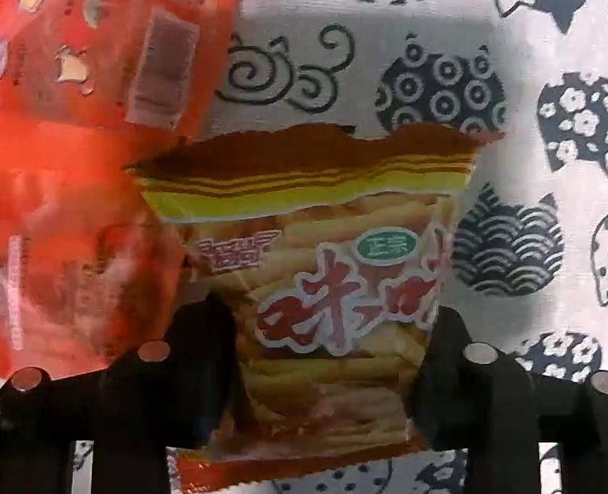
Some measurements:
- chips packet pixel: (x=328, y=272)
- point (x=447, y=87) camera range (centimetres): 11.9
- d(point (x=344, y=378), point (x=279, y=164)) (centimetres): 4.5
